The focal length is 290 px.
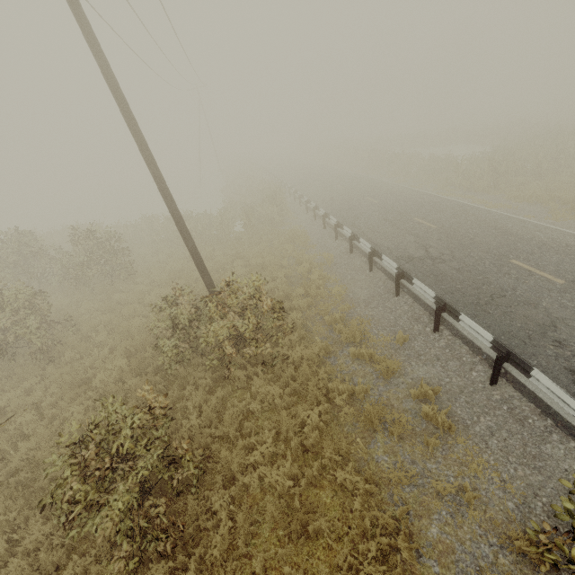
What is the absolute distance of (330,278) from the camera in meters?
11.5

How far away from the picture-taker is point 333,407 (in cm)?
660

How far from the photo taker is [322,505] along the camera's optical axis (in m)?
5.03

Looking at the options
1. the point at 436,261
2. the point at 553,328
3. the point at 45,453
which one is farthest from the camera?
the point at 436,261

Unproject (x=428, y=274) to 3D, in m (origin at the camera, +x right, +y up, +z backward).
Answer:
(4.98, 0.46, -10.18)

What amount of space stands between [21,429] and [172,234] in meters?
13.4

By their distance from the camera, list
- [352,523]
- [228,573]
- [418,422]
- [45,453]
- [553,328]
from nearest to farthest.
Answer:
1. [228,573]
2. [352,523]
3. [418,422]
4. [45,453]
5. [553,328]

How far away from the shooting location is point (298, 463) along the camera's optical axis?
5.72 m

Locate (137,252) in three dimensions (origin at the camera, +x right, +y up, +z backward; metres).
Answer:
(-9.45, 2.18, -18.16)

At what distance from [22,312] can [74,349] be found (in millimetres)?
2045

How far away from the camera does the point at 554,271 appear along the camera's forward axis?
893 centimetres

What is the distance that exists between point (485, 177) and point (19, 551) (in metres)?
24.4

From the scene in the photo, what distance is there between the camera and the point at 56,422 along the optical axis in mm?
7379

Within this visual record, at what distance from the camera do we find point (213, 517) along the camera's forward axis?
5156mm

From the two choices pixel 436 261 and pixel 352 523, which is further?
pixel 436 261

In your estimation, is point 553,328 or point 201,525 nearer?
point 201,525

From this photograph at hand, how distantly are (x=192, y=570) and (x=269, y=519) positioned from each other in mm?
1292

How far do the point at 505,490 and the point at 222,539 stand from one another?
470cm

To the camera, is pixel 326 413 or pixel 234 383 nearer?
pixel 326 413

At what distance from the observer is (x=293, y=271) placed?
41.8 ft

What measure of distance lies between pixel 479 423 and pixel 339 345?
11.7 feet

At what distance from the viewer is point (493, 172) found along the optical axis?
18.4 m
